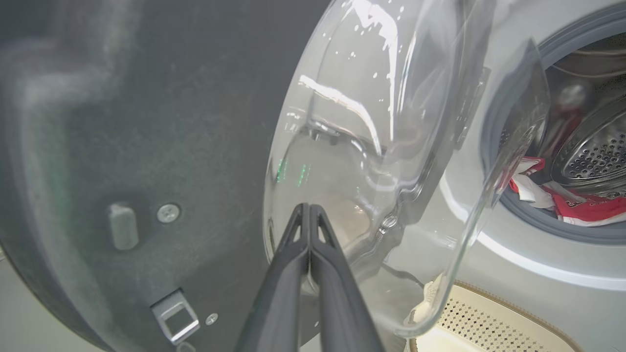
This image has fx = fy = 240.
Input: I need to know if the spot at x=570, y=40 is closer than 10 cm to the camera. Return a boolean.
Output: False
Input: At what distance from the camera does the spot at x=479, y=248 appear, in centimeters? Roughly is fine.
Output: 45 cm
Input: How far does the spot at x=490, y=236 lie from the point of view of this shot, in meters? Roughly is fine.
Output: 0.43 m
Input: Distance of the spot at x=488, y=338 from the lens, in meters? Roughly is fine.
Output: 0.48 m
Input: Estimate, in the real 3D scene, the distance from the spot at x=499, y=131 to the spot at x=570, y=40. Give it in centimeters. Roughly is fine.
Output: 14 cm
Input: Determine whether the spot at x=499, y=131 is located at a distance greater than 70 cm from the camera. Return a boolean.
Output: False
